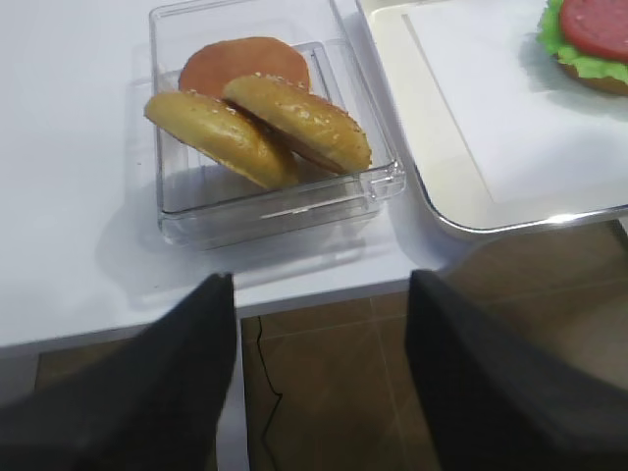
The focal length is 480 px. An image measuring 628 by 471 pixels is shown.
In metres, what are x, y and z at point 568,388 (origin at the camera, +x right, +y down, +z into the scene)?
(0.035, 0.024, 0.066)

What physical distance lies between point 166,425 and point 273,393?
100.8cm

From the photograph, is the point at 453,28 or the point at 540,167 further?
the point at 453,28

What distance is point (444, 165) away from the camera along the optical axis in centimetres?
33.3

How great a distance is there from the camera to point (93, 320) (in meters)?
0.28

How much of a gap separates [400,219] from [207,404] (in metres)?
0.23

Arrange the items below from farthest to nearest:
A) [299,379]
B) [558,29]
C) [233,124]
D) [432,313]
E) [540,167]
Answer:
[299,379] > [558,29] > [540,167] > [233,124] > [432,313]

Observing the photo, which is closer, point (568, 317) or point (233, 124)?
point (233, 124)

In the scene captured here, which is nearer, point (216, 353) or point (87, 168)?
point (216, 353)

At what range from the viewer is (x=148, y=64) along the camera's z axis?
16.45 inches

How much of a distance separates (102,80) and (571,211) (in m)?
0.37

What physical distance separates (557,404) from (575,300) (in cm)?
119.2

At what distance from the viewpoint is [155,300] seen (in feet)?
0.95

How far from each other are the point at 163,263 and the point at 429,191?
177mm

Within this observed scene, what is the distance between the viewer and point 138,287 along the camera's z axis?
29.6cm

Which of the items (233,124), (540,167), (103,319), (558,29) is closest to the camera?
(233,124)

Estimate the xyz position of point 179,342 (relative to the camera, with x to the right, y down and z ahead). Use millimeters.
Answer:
(-23, 22, 83)

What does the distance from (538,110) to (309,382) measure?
32.03 inches

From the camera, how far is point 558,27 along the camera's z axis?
0.38 m

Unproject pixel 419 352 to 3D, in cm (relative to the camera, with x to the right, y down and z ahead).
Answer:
(2.4, 3.1, 10.9)

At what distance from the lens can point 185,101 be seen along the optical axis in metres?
0.25

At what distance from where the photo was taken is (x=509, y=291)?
3.655ft

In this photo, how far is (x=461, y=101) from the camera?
368 millimetres
